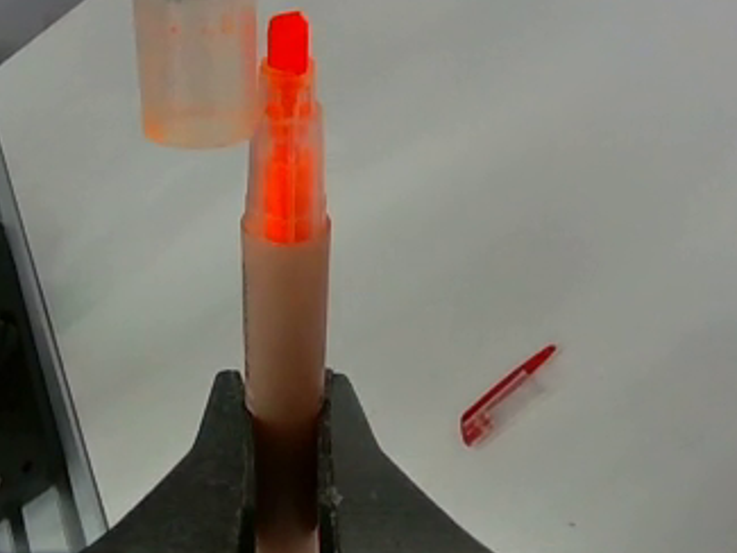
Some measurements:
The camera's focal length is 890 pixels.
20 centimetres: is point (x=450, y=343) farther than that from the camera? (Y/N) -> Y
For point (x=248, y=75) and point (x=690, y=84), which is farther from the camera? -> point (x=690, y=84)
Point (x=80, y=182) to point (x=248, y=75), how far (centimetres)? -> 47.1
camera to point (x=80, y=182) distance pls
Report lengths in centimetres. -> 53.2
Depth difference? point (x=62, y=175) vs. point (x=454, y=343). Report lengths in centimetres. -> 16.7
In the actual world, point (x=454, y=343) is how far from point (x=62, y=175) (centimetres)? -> 29.7
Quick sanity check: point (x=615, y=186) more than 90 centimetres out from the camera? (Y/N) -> N
